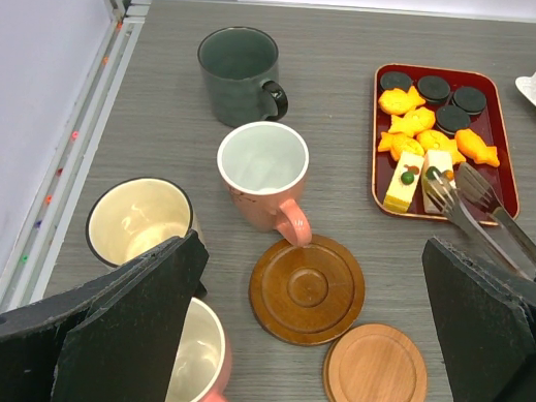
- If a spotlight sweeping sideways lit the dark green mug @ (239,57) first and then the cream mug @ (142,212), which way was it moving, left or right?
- Left.
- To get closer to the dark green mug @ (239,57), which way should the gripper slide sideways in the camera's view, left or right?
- Left.
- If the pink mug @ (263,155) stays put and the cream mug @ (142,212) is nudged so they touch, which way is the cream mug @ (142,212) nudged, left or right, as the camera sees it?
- Right.
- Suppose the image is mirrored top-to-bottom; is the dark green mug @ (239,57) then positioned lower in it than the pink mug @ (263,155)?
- Yes.
